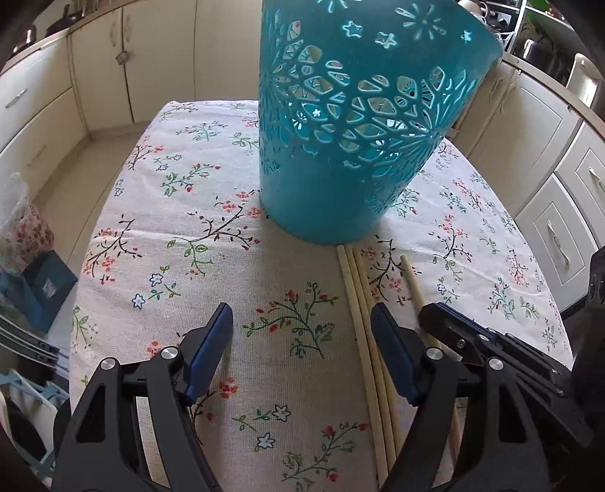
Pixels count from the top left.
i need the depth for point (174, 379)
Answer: 6.1 cm
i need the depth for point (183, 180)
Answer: 17.3 cm
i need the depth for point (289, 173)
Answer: 12.1 cm
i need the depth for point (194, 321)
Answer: 11.5 cm
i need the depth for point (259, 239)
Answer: 15.6 cm
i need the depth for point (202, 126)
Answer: 22.5 cm
